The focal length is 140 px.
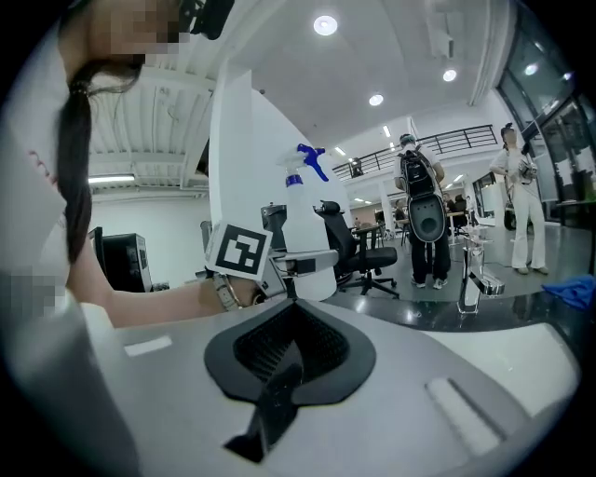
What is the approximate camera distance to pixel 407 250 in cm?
285.8

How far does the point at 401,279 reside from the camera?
1.496 metres

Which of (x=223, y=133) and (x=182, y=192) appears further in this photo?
(x=182, y=192)

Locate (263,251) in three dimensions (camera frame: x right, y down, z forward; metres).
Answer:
(-0.044, 0.019, 0.170)

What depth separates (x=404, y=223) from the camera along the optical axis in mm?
3062

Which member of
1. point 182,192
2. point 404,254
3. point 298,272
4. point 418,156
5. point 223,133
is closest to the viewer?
point 298,272

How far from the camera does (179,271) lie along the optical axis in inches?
115.17

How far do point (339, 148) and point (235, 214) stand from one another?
7875 mm

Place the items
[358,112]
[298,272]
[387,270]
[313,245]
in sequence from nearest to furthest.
1. [298,272]
2. [313,245]
3. [387,270]
4. [358,112]

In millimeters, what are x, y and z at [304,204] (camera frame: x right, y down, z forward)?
(9, -55, 243)

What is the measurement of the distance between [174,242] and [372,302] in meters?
4.249

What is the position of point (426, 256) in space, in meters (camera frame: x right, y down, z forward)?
(1.321, 0.216, 1.160)

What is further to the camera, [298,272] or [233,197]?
[233,197]

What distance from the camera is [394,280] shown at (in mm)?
1392

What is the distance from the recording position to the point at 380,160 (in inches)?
189.17

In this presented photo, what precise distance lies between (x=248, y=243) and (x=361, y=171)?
21.341 feet

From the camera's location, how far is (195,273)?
3.199 meters

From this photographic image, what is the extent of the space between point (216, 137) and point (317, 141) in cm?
709.5

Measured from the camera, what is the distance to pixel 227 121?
639mm

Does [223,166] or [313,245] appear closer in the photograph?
[313,245]

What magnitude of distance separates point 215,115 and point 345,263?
158.2 cm

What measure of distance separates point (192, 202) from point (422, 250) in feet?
15.833

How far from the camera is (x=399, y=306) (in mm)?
303
